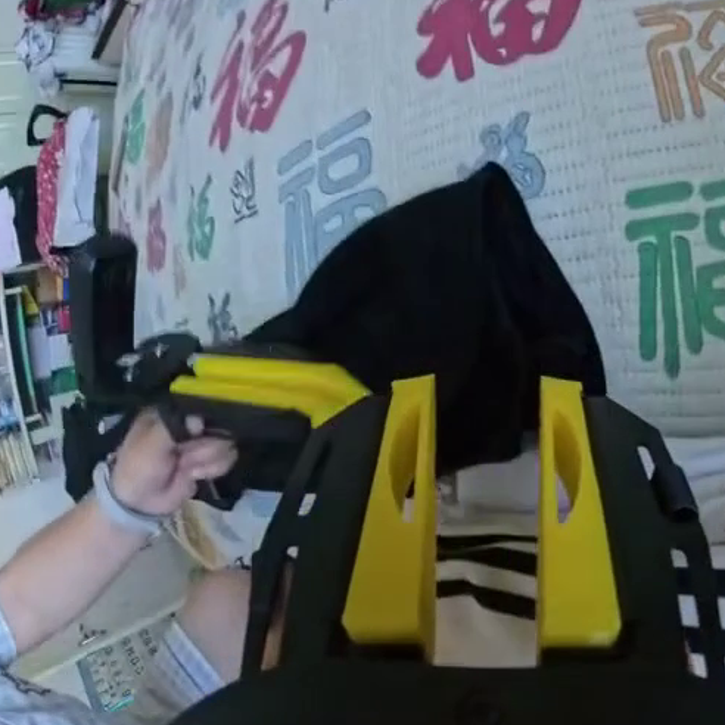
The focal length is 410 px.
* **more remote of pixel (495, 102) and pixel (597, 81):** pixel (495, 102)
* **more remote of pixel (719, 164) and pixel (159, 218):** pixel (159, 218)
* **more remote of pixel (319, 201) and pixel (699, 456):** pixel (319, 201)
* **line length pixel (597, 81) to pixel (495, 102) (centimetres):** 5.8
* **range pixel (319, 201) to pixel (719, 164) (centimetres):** 26.7
